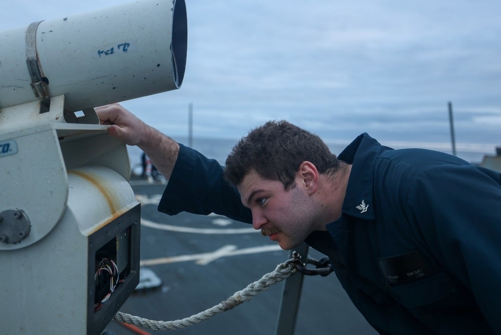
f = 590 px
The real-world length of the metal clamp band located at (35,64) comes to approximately 12 centimeters.
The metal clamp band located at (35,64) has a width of 2 centimeters.
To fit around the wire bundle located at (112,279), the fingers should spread 4 centimeters.
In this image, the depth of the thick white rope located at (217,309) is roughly 130 centimeters.
